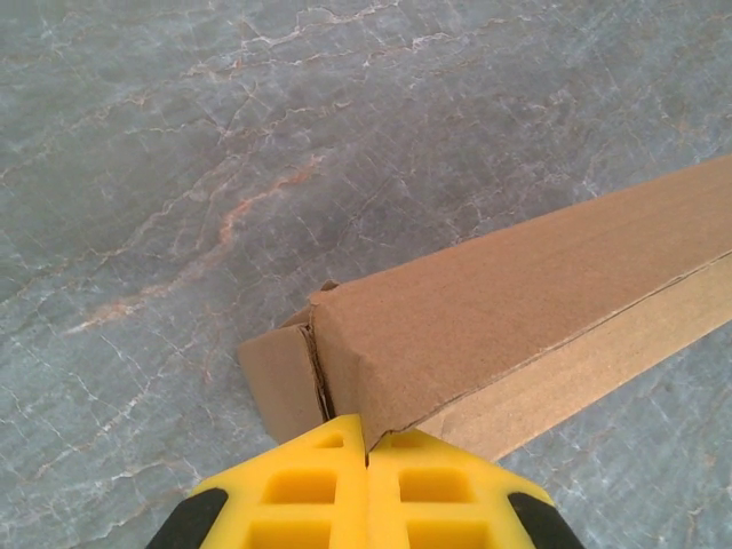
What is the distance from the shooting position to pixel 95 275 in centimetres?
24.4

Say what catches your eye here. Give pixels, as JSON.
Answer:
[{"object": "paper box", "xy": [515, 303]}]

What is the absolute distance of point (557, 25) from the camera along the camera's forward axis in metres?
0.42

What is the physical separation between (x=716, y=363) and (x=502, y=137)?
26.2cm

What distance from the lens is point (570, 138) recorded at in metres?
0.39

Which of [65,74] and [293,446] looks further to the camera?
[65,74]

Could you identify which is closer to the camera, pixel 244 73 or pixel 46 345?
pixel 46 345

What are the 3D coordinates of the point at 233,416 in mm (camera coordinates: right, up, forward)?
(-70, -78, 249)

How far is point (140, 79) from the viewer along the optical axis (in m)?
0.28

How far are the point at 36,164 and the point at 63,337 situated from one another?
0.10 m

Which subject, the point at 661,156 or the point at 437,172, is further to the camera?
the point at 661,156

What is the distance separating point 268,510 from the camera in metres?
0.06

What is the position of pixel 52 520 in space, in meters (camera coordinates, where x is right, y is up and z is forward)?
(-0.147, -0.117, 0.213)

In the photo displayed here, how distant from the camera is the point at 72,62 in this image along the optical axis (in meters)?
0.27

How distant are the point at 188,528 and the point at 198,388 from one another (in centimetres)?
20.6

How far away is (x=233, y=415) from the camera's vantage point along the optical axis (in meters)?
0.25

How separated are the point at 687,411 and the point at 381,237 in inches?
11.16

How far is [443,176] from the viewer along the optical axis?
33.3 centimetres
